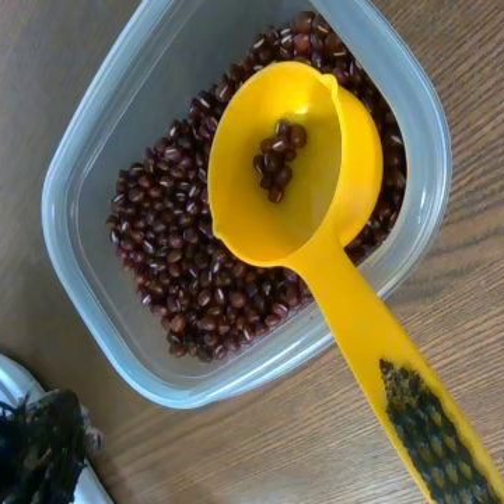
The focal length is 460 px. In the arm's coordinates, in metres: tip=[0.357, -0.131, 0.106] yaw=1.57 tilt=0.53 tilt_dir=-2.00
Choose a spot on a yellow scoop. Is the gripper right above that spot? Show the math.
Yellow scoop: pixel (296, 167)
Where the gripper would land: (358, 360)
Offset right in the image ≈ -0.046 m
Offset up in the image ≈ 0.049 m
Image right, in the arm's axes = (cos(yaw), sin(yaw)) = (cos(1.57), sin(1.57)) = (0.001, 1.000)
Image up, in the arm's axes = (-sin(yaw), cos(yaw)) = (-1.000, 0.001)
Move = offset right × image right + offset up × image up = -0.046 × (0.001, 1.000) + 0.049 × (-1.000, 0.001) = (-0.049, -0.046) m
Goal = tip + move = (0.357, -0.131) + (-0.049, -0.046) = (0.308, -0.177) m
Length of the move = √((-0.049)² + (-0.046)²) = 0.067 m
Lined up (within 0.02 m)? 0.067 ≥ 0.02, so no
